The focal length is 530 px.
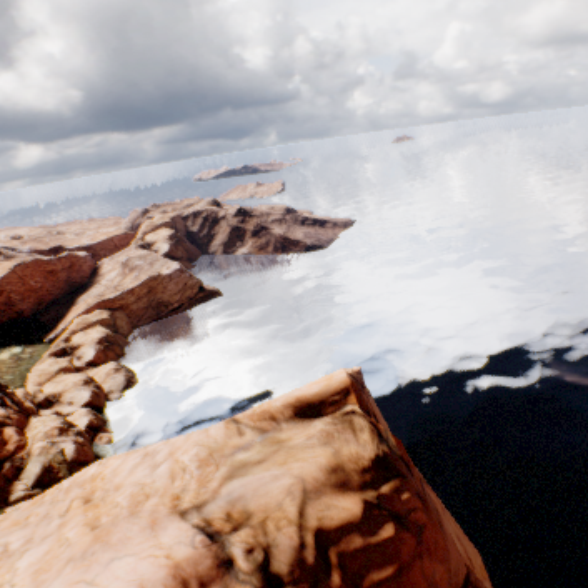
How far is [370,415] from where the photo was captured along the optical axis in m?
18.5

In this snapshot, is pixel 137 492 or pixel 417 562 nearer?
pixel 417 562

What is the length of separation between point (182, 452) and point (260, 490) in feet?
9.23

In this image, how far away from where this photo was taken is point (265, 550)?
1222 centimetres

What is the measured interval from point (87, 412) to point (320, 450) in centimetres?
4779

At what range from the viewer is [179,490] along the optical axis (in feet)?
46.6

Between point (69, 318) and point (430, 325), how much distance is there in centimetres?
5315

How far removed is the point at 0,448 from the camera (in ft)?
155

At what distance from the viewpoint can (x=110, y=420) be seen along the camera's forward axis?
58949 millimetres

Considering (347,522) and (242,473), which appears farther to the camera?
(242,473)

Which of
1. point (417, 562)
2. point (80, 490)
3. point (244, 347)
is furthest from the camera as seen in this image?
point (244, 347)

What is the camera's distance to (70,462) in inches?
1888

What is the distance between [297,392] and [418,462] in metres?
29.2

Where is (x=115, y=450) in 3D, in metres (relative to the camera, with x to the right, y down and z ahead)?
(-17.10, 15.39, 53.07)

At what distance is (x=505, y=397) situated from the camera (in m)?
49.6

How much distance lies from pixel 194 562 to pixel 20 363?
2742 inches

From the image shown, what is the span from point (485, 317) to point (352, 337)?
17.5 m

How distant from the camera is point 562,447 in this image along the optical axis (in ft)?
136

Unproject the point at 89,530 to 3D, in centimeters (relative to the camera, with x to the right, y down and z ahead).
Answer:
(-494, 582, 1335)

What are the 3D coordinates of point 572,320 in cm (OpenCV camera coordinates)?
(3402, 344, 6234)

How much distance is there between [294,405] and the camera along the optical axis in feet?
56.3

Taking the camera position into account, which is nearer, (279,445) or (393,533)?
(393,533)

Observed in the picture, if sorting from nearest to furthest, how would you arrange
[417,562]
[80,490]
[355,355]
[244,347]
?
[417,562] → [80,490] → [355,355] → [244,347]
